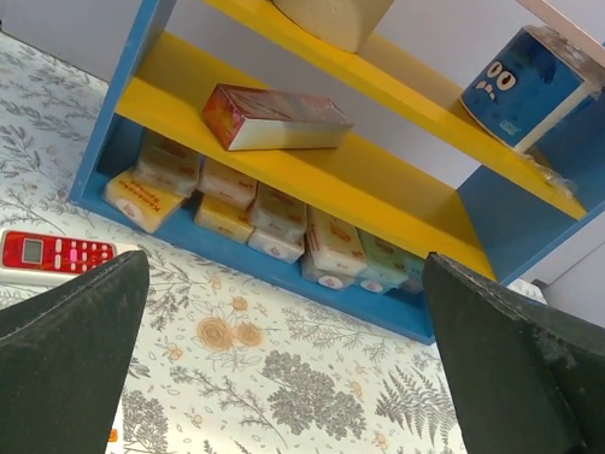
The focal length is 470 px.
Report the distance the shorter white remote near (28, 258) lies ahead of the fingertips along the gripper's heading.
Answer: 0.150 m
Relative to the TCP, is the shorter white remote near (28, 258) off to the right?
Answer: no
